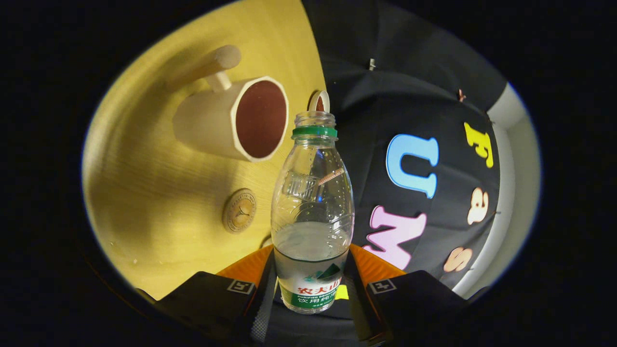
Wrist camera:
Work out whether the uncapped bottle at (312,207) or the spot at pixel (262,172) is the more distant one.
The spot at pixel (262,172) is more distant.
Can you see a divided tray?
Nope.
